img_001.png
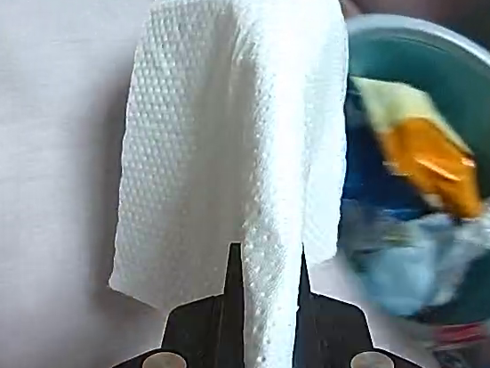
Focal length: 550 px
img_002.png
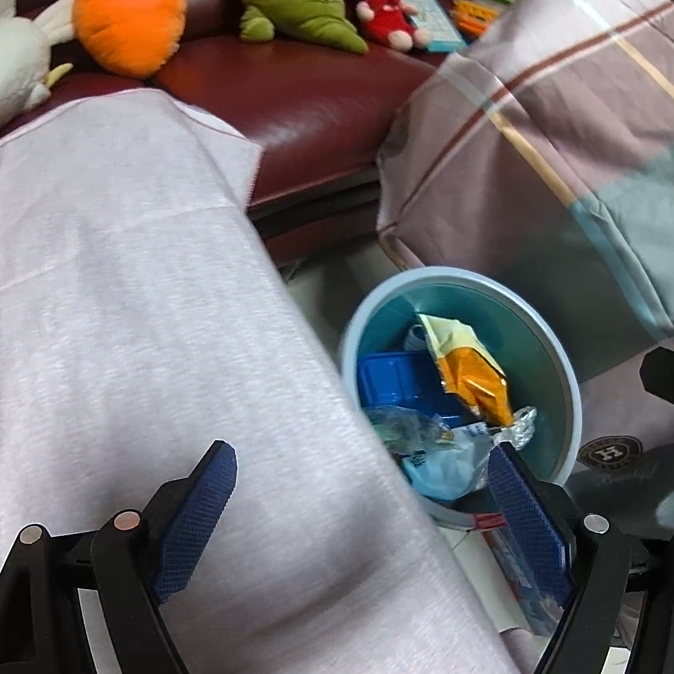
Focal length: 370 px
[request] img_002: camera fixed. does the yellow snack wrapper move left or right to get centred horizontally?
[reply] left
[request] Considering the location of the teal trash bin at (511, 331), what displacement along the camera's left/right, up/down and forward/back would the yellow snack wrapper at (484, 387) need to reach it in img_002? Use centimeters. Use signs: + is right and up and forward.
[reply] [3.5, 5.6, 1.3]
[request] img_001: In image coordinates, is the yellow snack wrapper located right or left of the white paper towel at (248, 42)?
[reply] right
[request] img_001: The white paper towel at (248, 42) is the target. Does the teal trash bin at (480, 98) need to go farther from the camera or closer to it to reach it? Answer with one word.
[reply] closer
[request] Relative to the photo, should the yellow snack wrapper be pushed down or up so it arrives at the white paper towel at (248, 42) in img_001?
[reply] up
